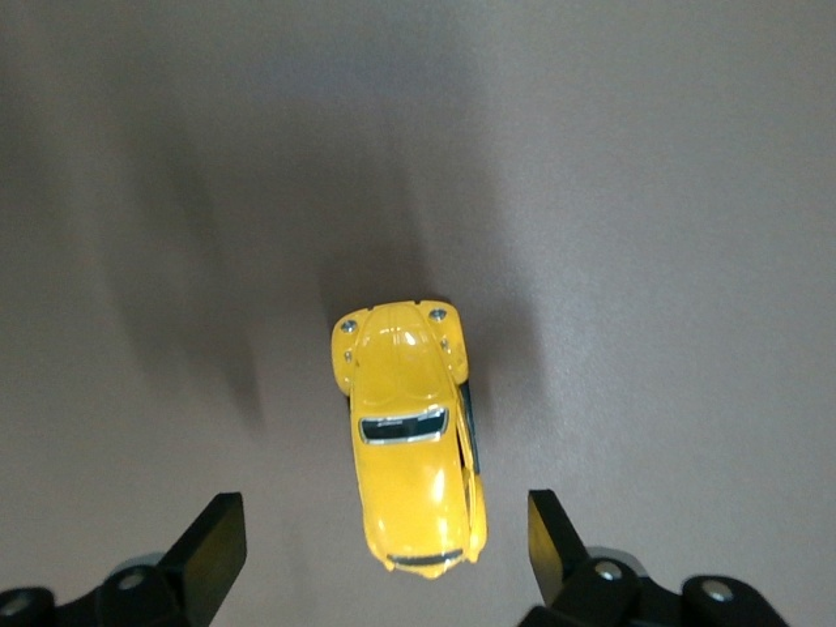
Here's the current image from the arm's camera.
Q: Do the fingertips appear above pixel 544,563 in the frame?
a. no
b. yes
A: b
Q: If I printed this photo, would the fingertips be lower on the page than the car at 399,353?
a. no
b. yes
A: b
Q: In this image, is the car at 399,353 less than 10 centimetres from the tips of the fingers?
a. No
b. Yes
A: b
